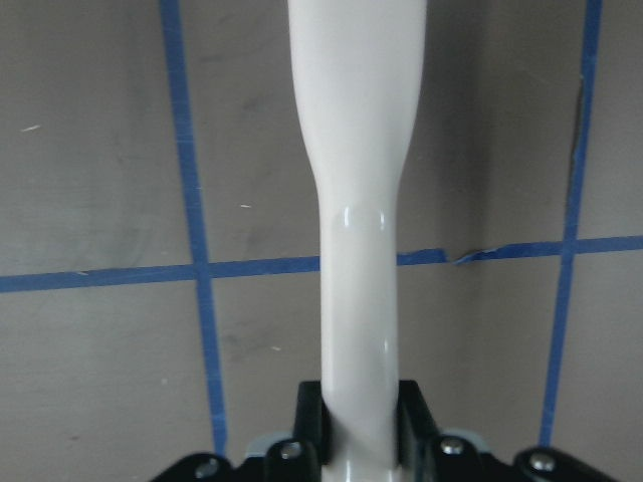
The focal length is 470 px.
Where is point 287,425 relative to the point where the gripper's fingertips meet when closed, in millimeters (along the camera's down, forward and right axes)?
(67, 159, -36)

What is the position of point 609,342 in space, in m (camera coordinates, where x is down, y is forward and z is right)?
(0.072, 0.332, 0.205)

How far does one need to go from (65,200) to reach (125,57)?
3.35 inches

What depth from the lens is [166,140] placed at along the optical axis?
25.8 cm

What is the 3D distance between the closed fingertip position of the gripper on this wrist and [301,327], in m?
0.142

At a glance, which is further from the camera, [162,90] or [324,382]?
[162,90]

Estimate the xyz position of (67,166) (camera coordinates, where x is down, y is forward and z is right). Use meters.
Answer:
(-0.042, 0.255, -0.140)

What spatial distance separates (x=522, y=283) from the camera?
0.310 metres

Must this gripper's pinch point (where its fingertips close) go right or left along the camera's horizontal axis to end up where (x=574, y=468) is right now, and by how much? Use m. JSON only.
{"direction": "right", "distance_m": 0.043}

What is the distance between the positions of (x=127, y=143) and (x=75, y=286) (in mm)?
91

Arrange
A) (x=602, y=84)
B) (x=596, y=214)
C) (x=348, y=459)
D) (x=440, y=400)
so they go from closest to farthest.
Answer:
(x=348, y=459)
(x=602, y=84)
(x=596, y=214)
(x=440, y=400)

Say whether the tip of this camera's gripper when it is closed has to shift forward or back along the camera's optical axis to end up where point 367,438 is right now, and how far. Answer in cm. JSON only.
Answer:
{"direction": "back", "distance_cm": 2.6}

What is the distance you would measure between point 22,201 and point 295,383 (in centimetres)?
19.6

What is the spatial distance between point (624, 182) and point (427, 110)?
0.458 feet

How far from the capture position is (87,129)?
9.88 inches

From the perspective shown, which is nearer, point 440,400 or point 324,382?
point 324,382

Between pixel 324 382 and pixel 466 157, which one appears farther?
pixel 466 157

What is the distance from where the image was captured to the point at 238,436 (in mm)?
317

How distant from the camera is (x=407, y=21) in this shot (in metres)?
0.137

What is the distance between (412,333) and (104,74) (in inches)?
9.39

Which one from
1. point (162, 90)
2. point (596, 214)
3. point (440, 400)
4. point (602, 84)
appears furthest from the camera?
point (440, 400)

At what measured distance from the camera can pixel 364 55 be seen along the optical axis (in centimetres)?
13.3

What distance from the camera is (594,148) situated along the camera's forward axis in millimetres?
287

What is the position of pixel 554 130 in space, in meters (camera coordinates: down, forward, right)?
(-0.068, 0.281, 0.139)

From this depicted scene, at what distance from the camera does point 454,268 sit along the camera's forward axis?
0.301 m

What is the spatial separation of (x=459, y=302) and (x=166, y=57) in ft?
0.753

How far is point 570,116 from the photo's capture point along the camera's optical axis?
27.9cm
